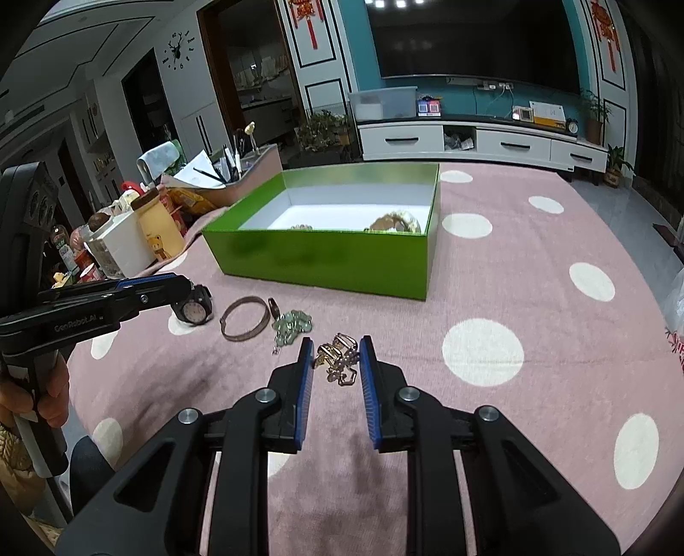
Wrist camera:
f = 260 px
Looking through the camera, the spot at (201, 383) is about 213 mm away.
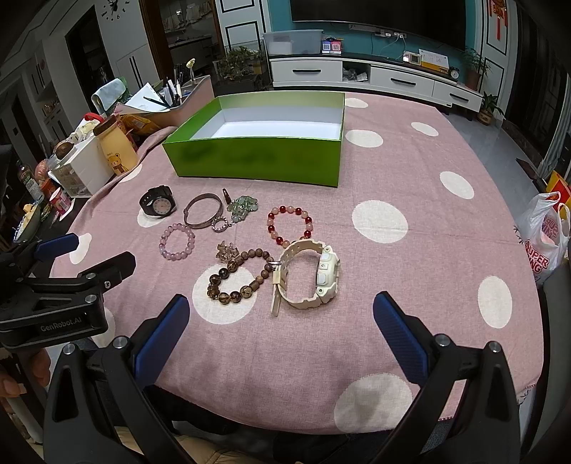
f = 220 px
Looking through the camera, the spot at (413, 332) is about 71 mm away.
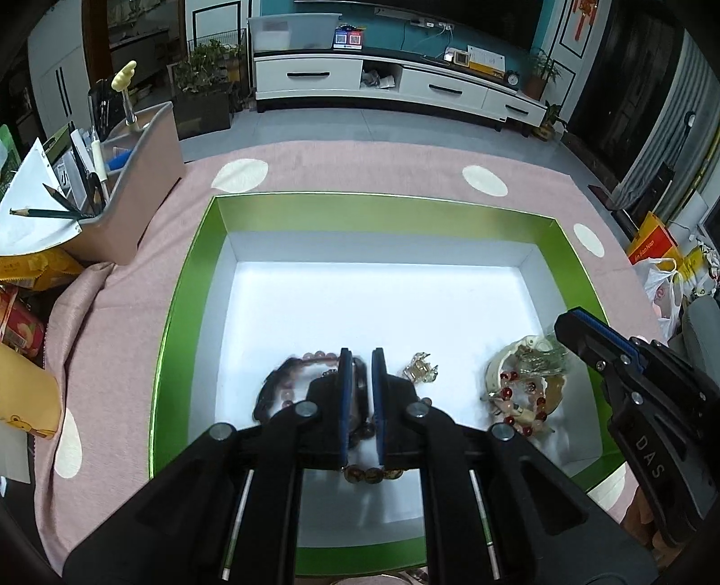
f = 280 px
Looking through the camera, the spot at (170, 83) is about 1952 mm away.
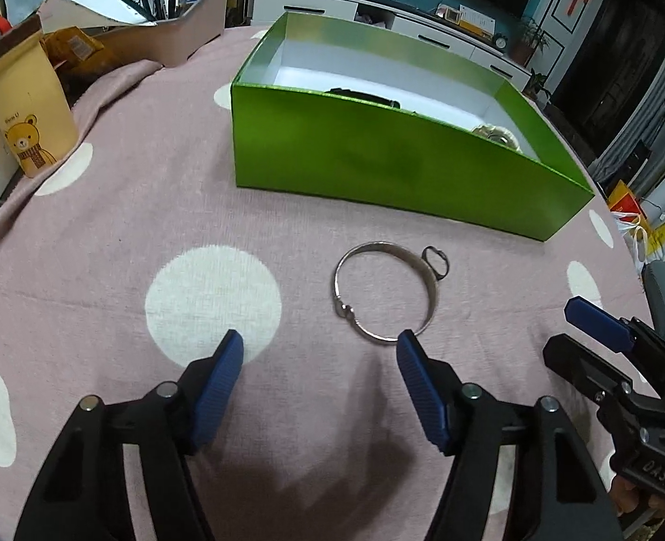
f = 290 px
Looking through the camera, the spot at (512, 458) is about 122 mm away.
